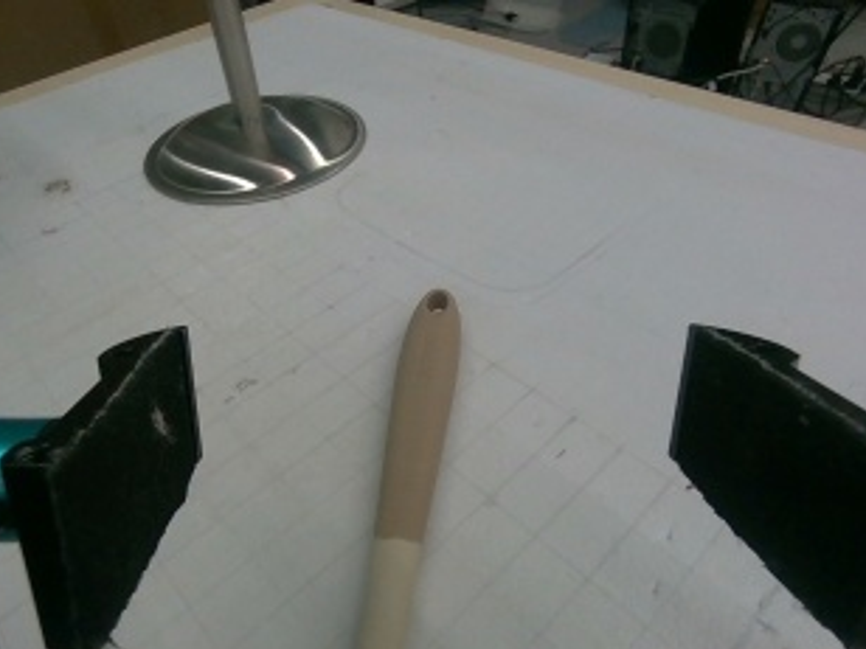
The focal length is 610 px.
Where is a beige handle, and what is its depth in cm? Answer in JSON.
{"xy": [425, 369], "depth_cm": 23.0}
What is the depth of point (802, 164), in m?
0.334
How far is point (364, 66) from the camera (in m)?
0.496
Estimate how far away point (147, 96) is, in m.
0.494
